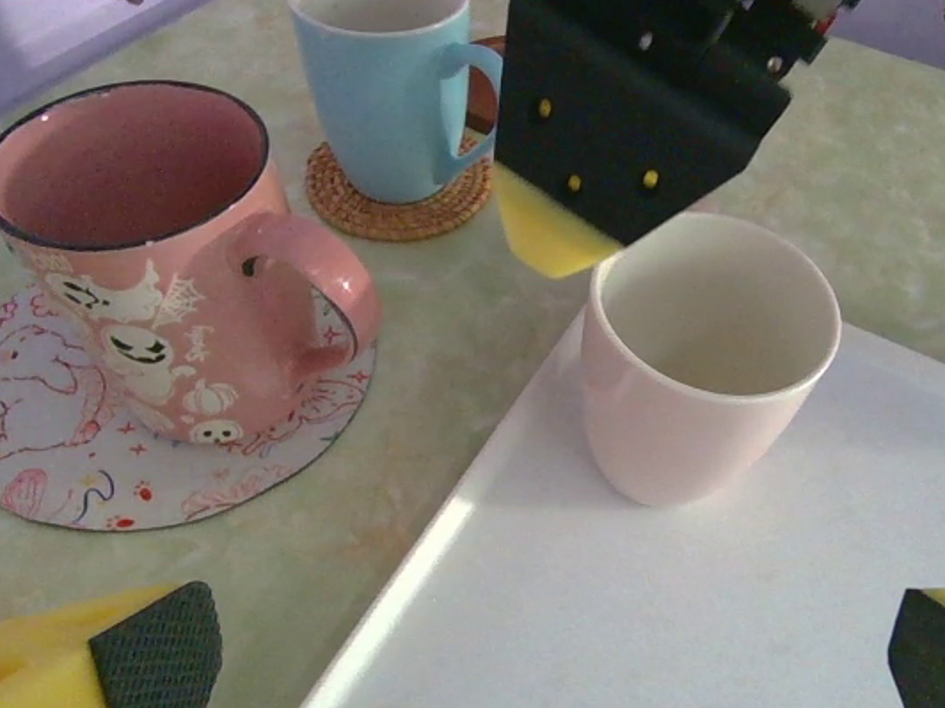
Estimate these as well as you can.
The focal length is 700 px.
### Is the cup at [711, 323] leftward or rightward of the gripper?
right

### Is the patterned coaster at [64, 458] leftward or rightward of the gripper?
left

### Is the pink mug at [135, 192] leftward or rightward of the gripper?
left

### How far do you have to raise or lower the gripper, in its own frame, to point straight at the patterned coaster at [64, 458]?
103 mm down

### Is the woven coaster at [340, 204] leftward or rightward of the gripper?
left

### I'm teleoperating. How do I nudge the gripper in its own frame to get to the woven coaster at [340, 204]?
120 mm left, 41 mm down and 308 mm forward

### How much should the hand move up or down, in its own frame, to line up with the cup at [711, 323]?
52 mm down

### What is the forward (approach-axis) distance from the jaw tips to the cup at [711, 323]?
185 mm

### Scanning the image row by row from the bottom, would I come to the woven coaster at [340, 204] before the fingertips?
no

